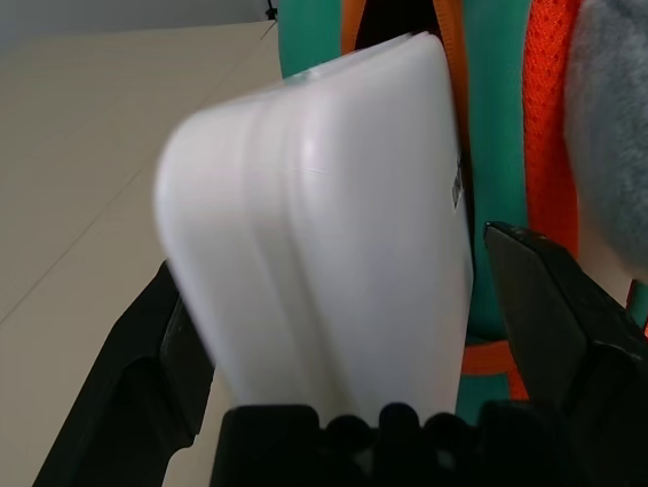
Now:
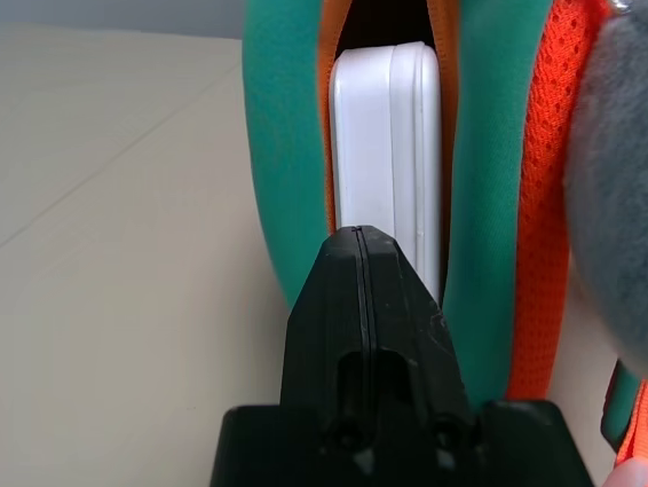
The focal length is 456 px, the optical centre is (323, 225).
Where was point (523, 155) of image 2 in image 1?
[524, 114]
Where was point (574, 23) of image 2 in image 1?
[555, 2]
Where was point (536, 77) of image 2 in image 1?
[528, 50]
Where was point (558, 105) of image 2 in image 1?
[548, 71]
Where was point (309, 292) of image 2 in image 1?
on the gripper
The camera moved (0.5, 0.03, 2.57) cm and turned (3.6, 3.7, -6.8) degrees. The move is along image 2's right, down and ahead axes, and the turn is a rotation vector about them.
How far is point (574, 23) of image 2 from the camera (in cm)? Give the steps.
In image 1: (555, 2)
Lens distortion: small
Corrected for the turn = (555, 2) rotated by (-3.6, -3.7, 6.8) degrees = (535, 68)
Disparity in y = 68 - 23 = 45 px
Pixels from centre = 68 - 225 = -157 px
Depth = (focal length * move down - pixels from centre * move ahead) / disparity = (456 * 0.03 - (-157) * 2.57) / 45 = (13.68 - (-403.49)) / 45 = 417.17 / 45 = 9.3 cm
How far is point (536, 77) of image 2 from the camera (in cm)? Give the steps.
In image 1: (528, 50)
Lens distortion: small
Corrected for the turn = (528, 50) rotated by (-3.6, -3.7, 6.8) degrees = (507, 109)
Disparity in y = 109 - 77 = 32 px
Pixels from centre = 109 - 225 = -116 px
Depth = (focal length * move down - pixels from centre * move ahead) / disparity = (456 * 0.03 - (-116) * 2.57) / 32 = (13.68 - (-298.12)) / 32 = 311.8 / 32 = 9.7 cm
